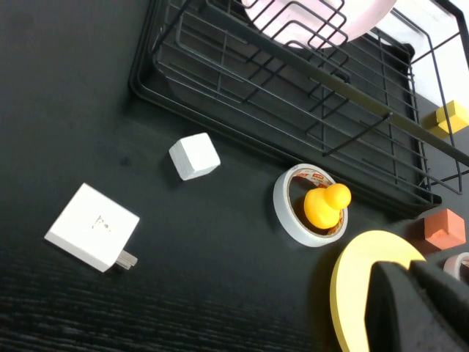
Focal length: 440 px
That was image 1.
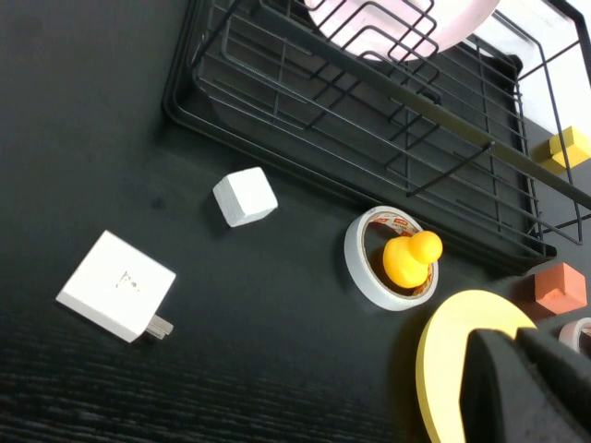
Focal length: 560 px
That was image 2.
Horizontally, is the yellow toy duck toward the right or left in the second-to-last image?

right

